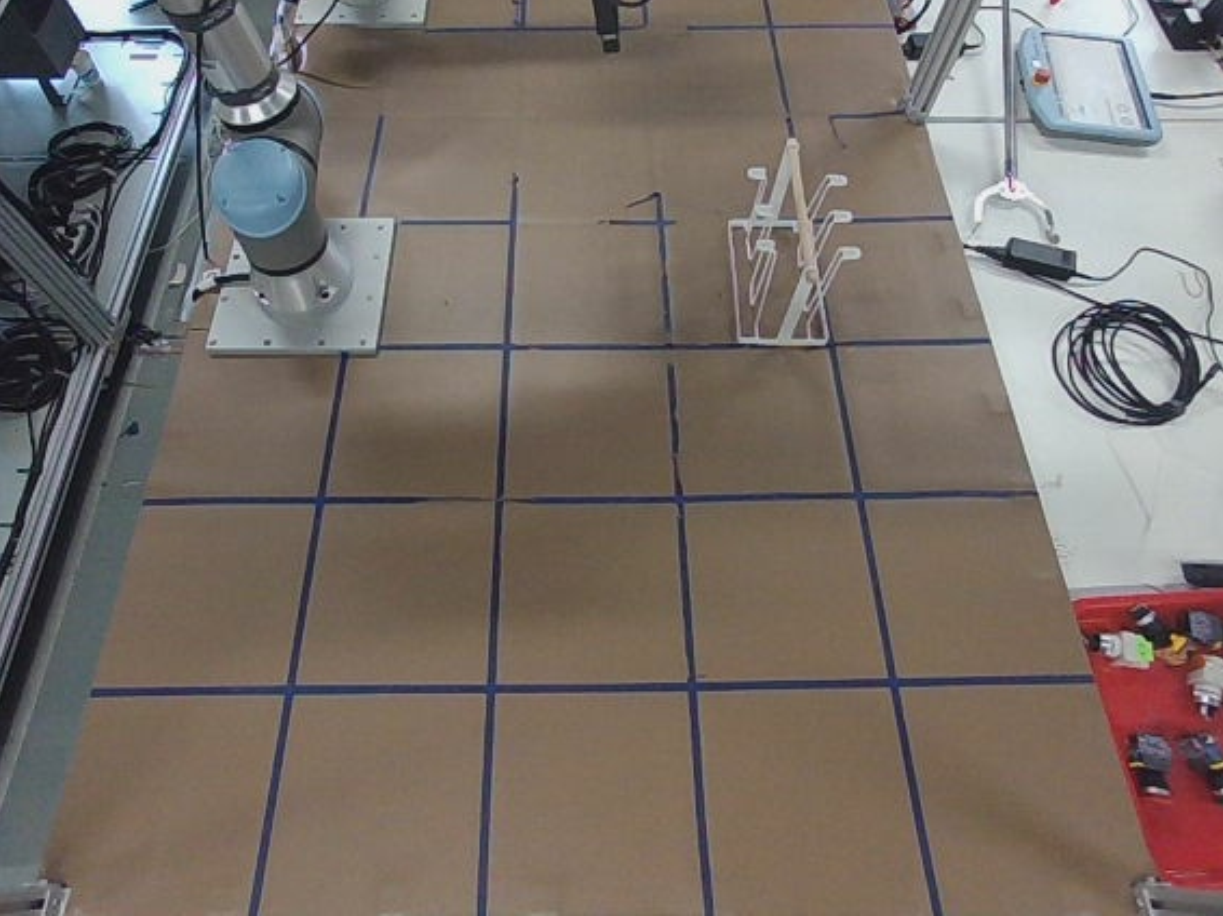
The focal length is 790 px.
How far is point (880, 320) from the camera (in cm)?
119.9
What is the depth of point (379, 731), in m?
0.927
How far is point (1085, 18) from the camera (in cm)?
166.0
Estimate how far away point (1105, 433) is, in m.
1.184
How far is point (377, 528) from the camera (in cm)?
104.9
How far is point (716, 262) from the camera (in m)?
1.258
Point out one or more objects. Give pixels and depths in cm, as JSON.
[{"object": "blue teach pendant", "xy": [1072, 85], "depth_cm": 152.4}, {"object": "coiled black cable", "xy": [1126, 361], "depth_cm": 124.4}, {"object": "black power adapter", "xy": [1023, 253], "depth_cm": 133.7}, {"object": "green handled reacher grabber", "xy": [1010, 186], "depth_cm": 140.4}, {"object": "red parts tray", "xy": [1202, 787], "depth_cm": 94.2}, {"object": "white wire cup rack", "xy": [772, 305], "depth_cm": 120.2}]
